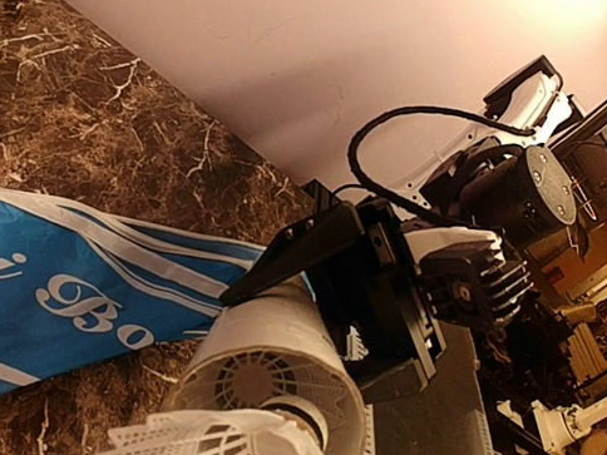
From where this photo was taken, how far away is the spot at pixel (573, 58)? Roughly is fine.
=> 0.68 m.
The spot at pixel (54, 28) from the spot at pixel (312, 181), distance? Roughly is fine.
=> 0.56 m.
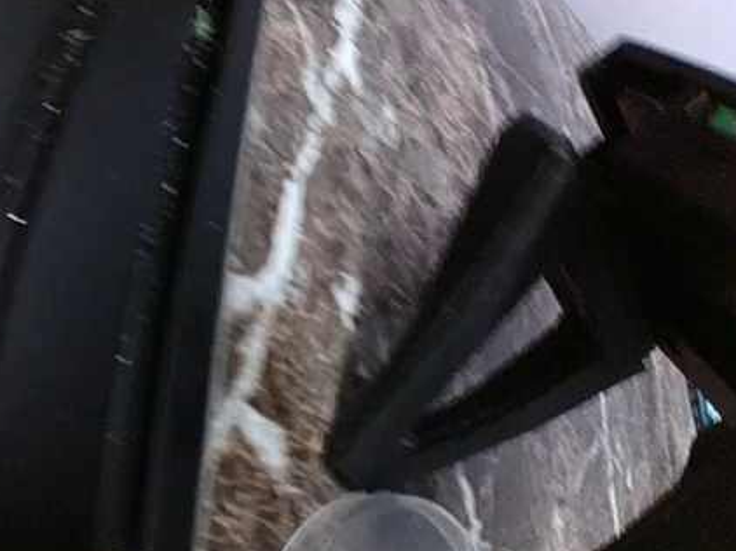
From where this photo was taken, how far away is the spot at pixel (11, 316)? Roughly is fine.
=> 0.08 m.
The spot at pixel (163, 105) from the spot at pixel (269, 328), distance? Roughly is fine.
=> 0.05 m.
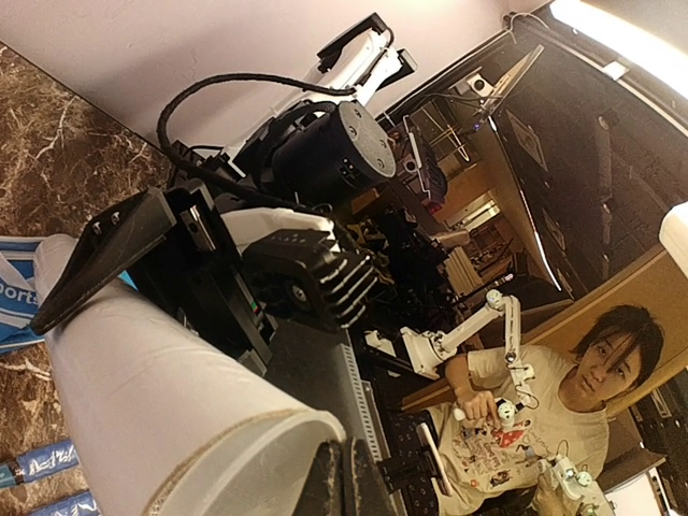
From where this photo was taken, how far away is the spot at pixel (430, 337)? Roughly is fine.
=> 1.06 m.
The spot at pixel (459, 186) from the spot at pixel (557, 167), distance? Roughly is fine.
=> 1.60 m.
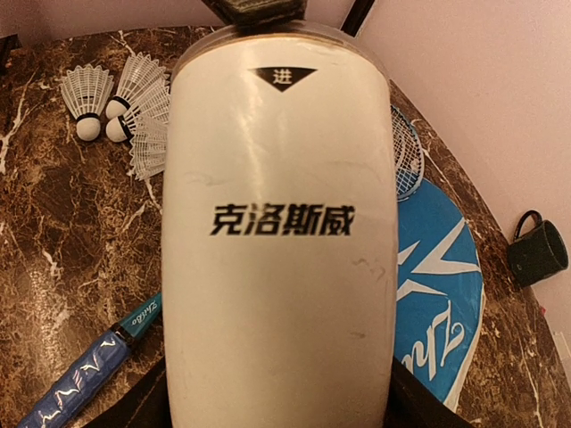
From where this photo was taken, how far away is the spot at pixel (62, 263)? Roughly is fine.
=> 0.21 m.
The spot at pixel (507, 358) from the spot at pixel (139, 181), distance? Roughly is fine.
=> 0.51 m.
